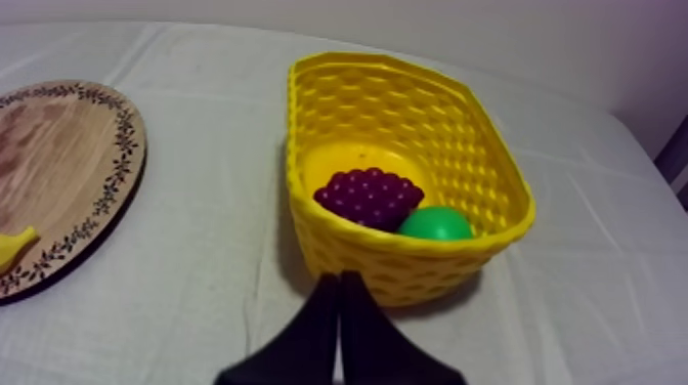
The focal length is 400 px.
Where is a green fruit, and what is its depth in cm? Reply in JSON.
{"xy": [437, 224], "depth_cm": 28.6}
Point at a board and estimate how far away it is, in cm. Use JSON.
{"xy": [62, 174], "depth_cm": 30.1}
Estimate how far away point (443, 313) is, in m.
0.303
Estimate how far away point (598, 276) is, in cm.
36.9
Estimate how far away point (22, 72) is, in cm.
38.8
